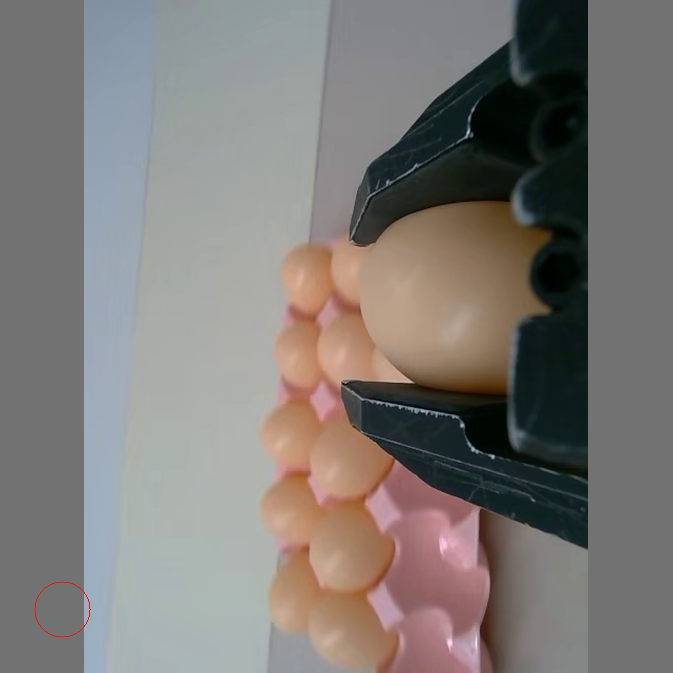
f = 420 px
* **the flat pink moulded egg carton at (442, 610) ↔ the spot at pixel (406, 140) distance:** 18.7 centimetres
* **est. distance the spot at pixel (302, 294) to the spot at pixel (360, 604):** 16.0 centimetres
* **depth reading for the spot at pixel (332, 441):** 20.0 centimetres
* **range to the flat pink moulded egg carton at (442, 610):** 17.6 centimetres
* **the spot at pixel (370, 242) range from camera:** 9.7 centimetres
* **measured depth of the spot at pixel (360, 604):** 19.7 centimetres
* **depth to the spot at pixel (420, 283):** 7.5 centimetres
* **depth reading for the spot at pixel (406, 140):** 6.9 centimetres
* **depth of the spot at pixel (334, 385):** 22.3 centimetres
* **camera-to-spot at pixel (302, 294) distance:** 23.6 centimetres
